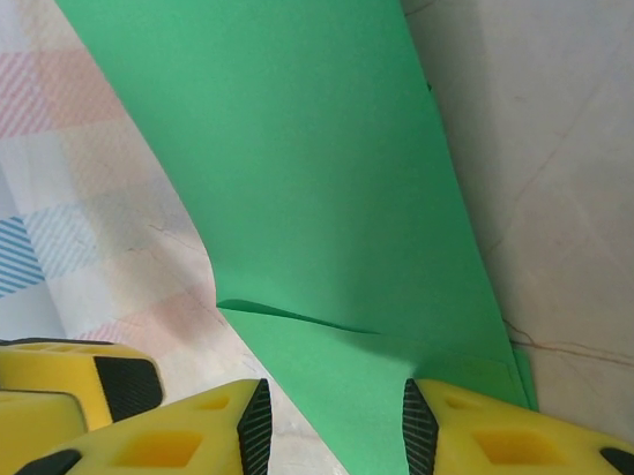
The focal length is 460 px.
depth check: the spot at (x=67, y=386) vs the spot at (x=402, y=160), which is farther
Reply in plain English.
Answer: Looks like the spot at (x=67, y=386).
Depth of the spot at (x=45, y=383) from the viewer? Reply in plain English.
Answer: That's 157 millimetres.
What's the depth to the spot at (x=608, y=122)? Reply in plain English.
Answer: The camera is 52 millimetres from the spot at (x=608, y=122).
How far does the camera sit from the spot at (x=171, y=133)? Reply in plain English.
Answer: 132 millimetres from the camera.
Compute the depth of the spot at (x=54, y=447) in camera coordinates. Reply in plain English.
Answer: About 105 millimetres from the camera.
Are the camera and the spot at (x=574, y=283) separated by more than 100 millimetres?
Answer: no
